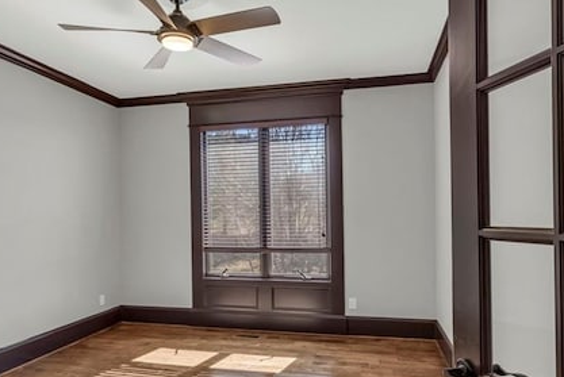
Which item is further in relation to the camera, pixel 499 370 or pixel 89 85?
pixel 89 85

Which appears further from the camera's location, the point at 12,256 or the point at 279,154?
the point at 279,154

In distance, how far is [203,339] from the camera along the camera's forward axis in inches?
166

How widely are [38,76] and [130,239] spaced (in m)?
2.03

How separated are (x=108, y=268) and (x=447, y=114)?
3.85m

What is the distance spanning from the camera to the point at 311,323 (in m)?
4.46

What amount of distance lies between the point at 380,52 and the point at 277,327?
2924 mm

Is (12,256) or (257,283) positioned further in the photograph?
(257,283)

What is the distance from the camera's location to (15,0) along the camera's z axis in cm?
274

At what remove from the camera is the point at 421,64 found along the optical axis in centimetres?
407

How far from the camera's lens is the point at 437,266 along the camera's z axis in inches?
163

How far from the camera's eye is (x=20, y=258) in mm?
3580

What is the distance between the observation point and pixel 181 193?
4903 millimetres

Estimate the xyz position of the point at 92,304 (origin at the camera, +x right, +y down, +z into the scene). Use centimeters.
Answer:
(-207, 127, 445)

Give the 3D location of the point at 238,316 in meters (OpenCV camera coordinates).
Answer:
(-0.49, 1.45, 4.64)

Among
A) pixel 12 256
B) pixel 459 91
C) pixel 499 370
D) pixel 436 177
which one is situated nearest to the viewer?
pixel 499 370

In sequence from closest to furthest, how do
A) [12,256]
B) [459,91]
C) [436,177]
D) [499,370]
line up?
[499,370], [459,91], [12,256], [436,177]

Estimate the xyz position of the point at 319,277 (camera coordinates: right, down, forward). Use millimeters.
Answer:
(405, 975, 4556)

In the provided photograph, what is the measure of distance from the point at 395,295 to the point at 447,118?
72.0 inches

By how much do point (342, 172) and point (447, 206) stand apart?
1226 millimetres

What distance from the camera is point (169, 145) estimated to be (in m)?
4.97

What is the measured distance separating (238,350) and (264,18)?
2.89 metres

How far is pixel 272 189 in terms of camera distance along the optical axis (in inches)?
185
